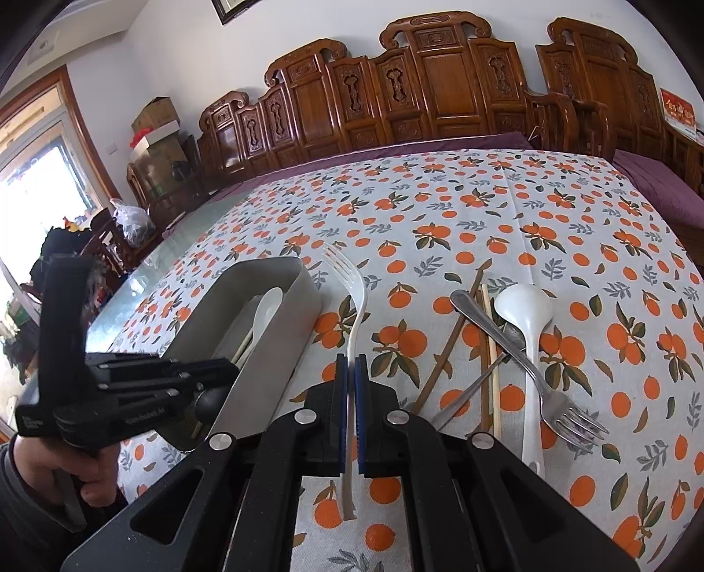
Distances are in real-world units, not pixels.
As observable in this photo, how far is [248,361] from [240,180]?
5.988 feet

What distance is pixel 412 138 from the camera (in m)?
1.08

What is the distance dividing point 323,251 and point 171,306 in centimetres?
29.6

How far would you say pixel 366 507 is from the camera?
135mm

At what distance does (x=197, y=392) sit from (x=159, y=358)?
0.183ft

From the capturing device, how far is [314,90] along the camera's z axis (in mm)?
1110

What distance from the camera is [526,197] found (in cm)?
31.8

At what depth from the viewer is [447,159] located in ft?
1.64

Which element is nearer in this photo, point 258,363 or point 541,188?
point 258,363

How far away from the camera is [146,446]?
206 mm

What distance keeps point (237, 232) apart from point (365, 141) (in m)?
0.94

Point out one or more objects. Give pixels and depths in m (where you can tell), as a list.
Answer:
- tablecloth (572, 219): 0.256 m
- white plastic fork (358, 301)
- metal fork (528, 369): 0.161 m

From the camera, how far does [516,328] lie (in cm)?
18.6

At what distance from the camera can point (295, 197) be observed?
0.58 metres

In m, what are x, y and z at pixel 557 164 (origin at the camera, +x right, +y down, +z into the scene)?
(0.413, -0.265, 0.374)

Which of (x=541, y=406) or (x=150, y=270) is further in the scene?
(x=150, y=270)

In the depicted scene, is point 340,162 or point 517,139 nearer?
point 517,139

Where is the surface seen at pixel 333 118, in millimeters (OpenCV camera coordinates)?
(-87, -913, 1169)
